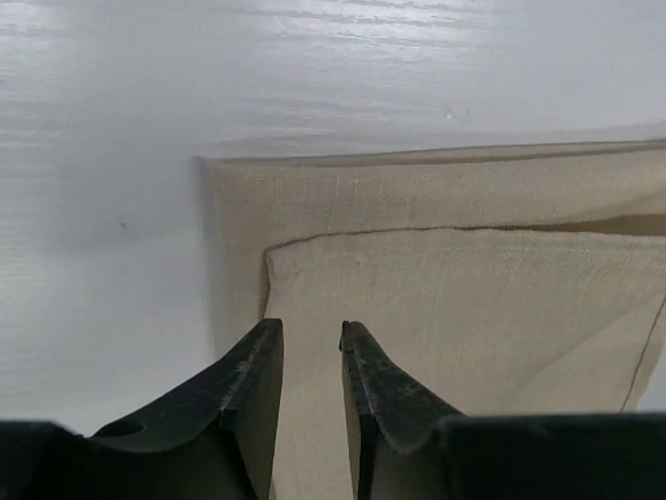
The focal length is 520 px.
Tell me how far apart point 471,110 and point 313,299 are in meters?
0.092

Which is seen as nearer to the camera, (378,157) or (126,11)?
(126,11)

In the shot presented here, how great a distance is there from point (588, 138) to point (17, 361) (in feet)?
0.770

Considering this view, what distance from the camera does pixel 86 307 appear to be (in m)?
0.174

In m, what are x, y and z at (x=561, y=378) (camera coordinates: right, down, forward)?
(0.123, 0.069, 0.276)

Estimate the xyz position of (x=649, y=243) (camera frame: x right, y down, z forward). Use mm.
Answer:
(139, -3, 227)

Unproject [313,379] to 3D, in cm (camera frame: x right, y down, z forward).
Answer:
(-0.8, 5.4, 21.5)

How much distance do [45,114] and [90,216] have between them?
32mm

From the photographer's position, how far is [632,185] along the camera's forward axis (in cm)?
21.5

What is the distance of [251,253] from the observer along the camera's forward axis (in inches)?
7.23

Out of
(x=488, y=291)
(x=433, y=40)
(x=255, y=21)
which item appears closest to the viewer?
(x=255, y=21)

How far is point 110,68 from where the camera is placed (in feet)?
0.488

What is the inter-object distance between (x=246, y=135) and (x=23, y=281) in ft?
0.279

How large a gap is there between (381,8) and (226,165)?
2.77 inches

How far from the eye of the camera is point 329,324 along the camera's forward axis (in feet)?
0.678

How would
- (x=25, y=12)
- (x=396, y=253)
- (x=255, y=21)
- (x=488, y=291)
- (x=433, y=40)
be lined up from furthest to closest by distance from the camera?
(x=488, y=291) → (x=396, y=253) → (x=433, y=40) → (x=255, y=21) → (x=25, y=12)

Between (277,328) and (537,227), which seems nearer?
(277,328)

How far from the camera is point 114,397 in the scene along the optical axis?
0.191 m

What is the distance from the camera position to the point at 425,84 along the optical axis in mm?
184

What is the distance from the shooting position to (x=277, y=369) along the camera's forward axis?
5.78 inches

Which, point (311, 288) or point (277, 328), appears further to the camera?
point (311, 288)

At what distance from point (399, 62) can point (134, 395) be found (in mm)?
155

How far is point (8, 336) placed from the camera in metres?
0.169
